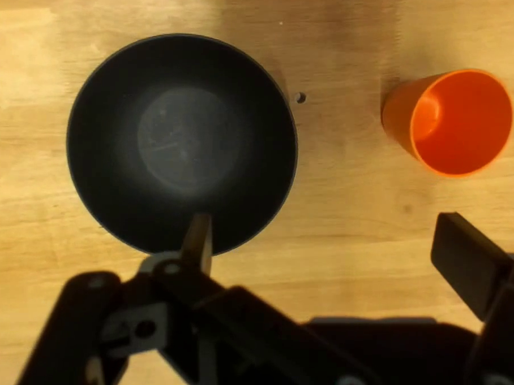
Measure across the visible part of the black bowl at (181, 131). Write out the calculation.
True span ≈ 17.4 cm
Edge pixels: (67, 141), (296, 145)
Apparent span = √((296 - 67)² + (145 - 141)²) = 229 px
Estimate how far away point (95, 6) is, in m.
0.35
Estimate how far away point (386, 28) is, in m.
0.36
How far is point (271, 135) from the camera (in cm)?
34.9
